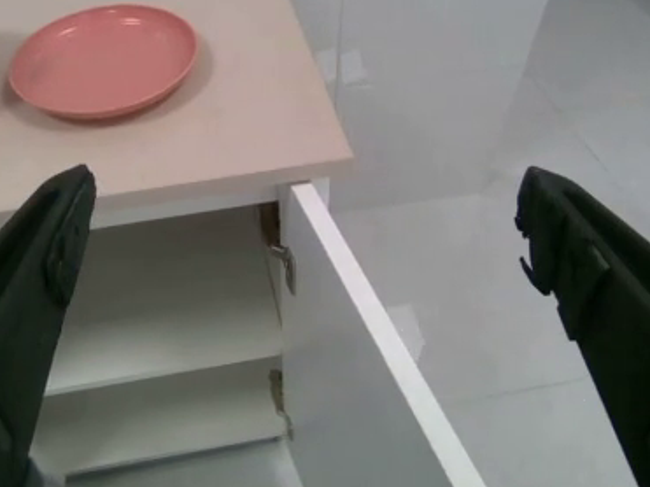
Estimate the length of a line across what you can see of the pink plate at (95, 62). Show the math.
Physical size ≈ 16.6 cm
Opposite edges: (13, 62), (193, 62)
Apparent size = 193 - 13 = 180 px
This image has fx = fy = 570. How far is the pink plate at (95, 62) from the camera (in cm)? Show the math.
Distance from the camera = focal length · physical size / apparent size = 570 · 16.6 / 180 = 52.6 cm
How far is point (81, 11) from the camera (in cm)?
56.6
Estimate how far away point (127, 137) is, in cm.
46.6
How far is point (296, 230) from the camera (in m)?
0.475
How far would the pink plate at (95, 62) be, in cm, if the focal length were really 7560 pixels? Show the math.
Distance from the camera = focal length · physical size / apparent size = 7560 · 16.6 / 180 = 697.2 cm
